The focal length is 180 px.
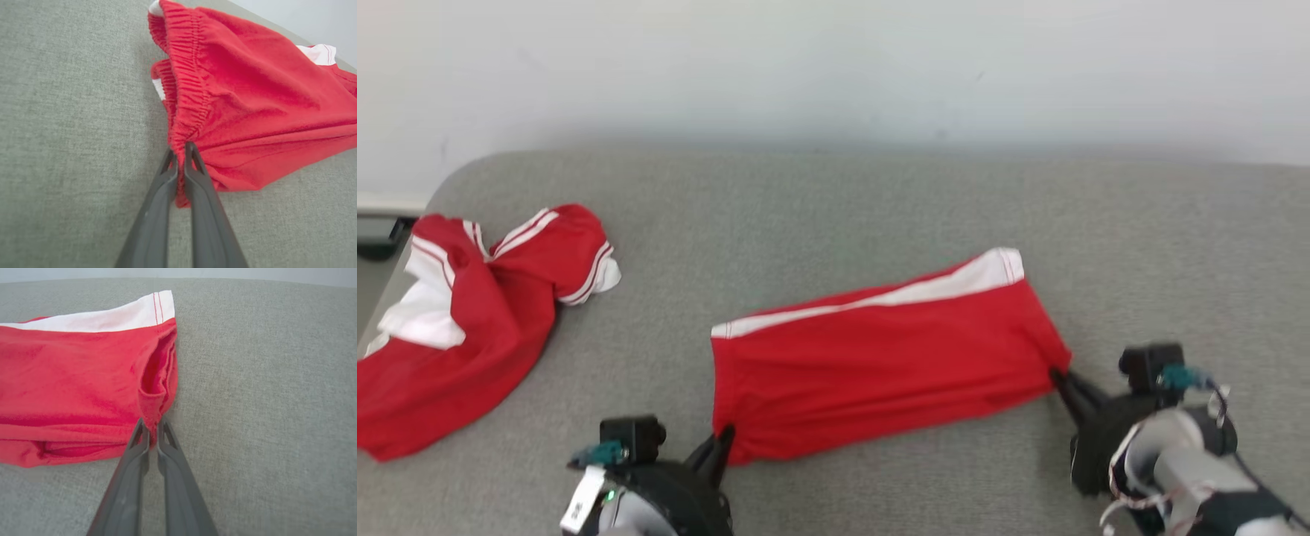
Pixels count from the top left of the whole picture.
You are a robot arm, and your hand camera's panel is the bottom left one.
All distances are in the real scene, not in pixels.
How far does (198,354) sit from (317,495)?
122 mm

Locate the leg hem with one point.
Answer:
[163, 376]

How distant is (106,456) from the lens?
0.111 m

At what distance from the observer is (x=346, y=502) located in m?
0.103

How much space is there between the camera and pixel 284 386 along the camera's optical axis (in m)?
0.140

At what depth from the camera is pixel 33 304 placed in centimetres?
22.9

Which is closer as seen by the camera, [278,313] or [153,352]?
[153,352]

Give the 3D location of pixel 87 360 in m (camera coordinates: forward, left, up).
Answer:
(0.141, 0.074, 0.033)

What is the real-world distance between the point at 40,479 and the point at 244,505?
0.126m

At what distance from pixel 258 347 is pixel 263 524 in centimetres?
12.9

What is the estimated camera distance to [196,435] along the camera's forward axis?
0.122 meters

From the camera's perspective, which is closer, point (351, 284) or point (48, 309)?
point (48, 309)

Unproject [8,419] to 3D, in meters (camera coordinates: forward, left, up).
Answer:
(0.117, 0.122, -0.013)

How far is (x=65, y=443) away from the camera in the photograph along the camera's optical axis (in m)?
0.110

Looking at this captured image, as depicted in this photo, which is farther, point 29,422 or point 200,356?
point 200,356

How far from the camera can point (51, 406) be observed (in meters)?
0.120

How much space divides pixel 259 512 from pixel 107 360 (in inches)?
5.57

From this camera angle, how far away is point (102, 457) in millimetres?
111
